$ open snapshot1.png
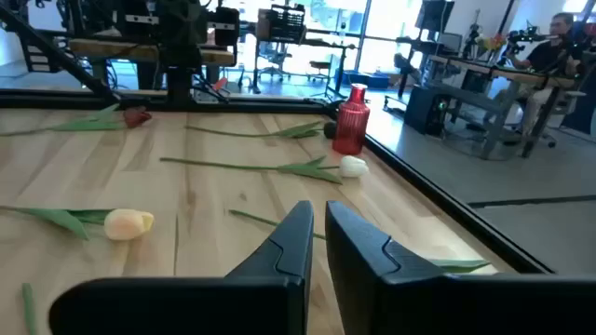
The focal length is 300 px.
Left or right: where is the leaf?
Left
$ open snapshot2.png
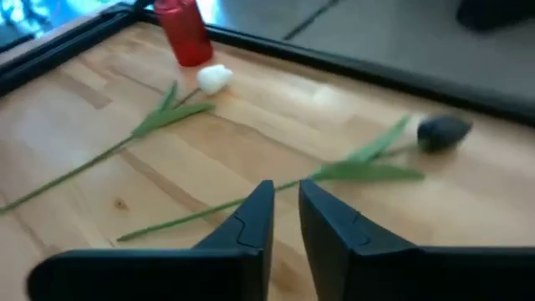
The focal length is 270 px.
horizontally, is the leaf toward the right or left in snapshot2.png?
Right
